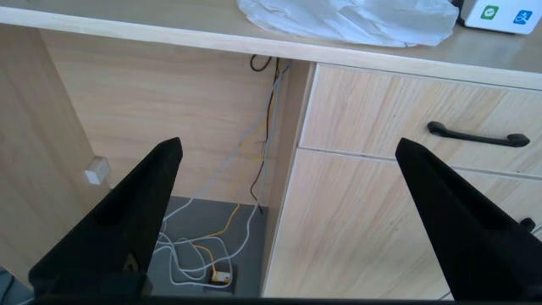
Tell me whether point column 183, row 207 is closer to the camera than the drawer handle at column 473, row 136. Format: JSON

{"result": false}

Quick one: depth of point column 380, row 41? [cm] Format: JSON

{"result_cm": 29.8}

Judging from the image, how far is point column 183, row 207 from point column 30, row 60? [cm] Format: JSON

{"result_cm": 72.5}

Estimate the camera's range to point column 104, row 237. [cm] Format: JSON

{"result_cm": 7.4}

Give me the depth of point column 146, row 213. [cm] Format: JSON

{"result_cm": 8.9}

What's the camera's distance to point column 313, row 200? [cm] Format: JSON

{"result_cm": 49.0}

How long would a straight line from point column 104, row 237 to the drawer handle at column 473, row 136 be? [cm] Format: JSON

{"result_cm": 41.6}

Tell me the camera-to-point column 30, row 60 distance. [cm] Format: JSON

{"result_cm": 80.5}

